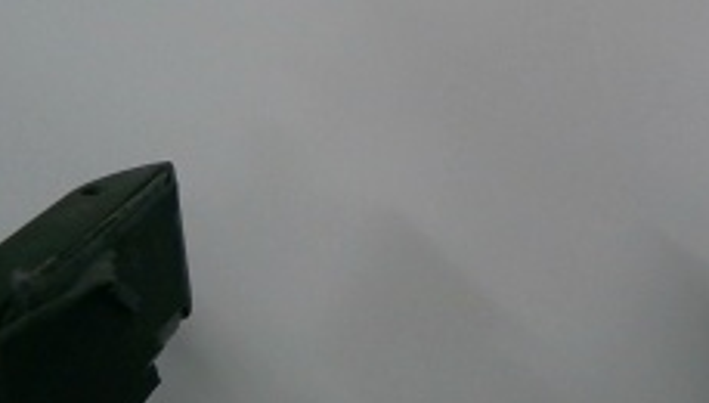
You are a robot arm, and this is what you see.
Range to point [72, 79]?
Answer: 16 cm
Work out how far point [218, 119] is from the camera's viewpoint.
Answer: 15 cm
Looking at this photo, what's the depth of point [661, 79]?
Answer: 13 cm
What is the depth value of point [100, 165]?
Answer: 15 cm
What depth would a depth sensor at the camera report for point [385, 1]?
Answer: 15 cm
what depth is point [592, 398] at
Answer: 11 cm
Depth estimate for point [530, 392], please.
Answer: 11 cm
